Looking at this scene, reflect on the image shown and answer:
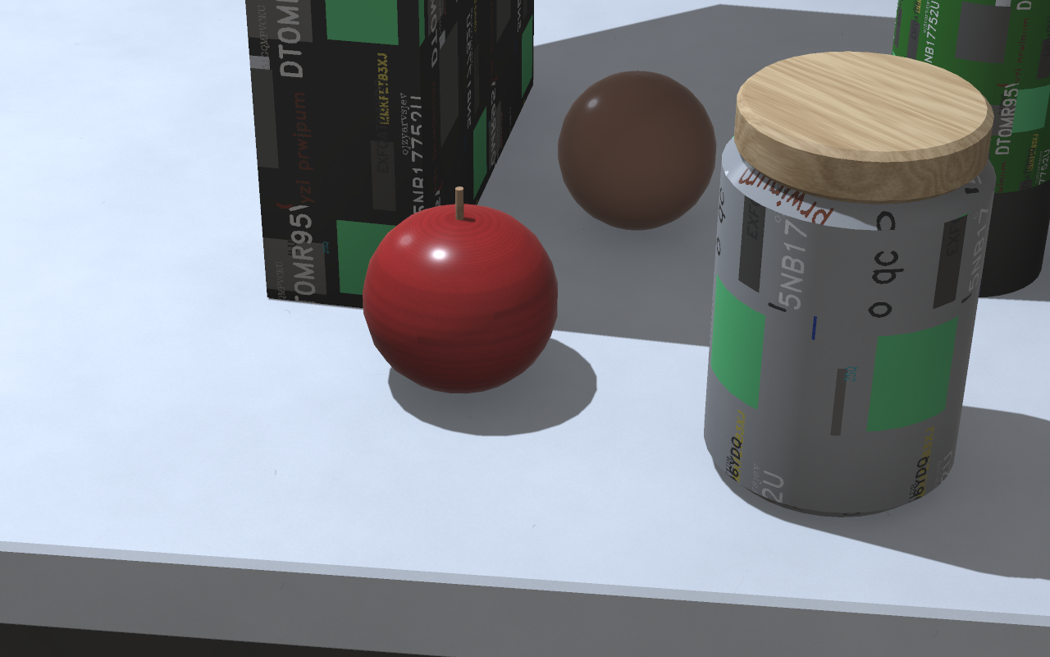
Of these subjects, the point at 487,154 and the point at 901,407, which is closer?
the point at 901,407

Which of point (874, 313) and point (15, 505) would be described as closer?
point (874, 313)

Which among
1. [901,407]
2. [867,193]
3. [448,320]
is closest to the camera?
[867,193]

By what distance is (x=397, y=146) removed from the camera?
1.994ft

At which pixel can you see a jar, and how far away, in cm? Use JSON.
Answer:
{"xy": [846, 280], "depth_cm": 49.8}

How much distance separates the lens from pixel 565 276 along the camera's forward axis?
662 mm

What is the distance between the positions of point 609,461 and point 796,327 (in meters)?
0.084

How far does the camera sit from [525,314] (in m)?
0.571

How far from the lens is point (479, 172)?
0.704 metres

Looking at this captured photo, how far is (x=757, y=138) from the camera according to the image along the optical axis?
499 millimetres

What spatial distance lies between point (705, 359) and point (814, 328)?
111 millimetres

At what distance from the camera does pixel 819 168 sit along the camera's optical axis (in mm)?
488

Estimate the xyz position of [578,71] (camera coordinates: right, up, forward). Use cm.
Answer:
(2.3, 10.9, 81.3)

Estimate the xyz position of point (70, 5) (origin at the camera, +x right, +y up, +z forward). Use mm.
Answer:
(-208, 148, 874)

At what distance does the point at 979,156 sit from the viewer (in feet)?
1.633

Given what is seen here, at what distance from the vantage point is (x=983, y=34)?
0.603 meters

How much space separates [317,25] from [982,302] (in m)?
0.243

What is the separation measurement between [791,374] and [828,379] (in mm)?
10
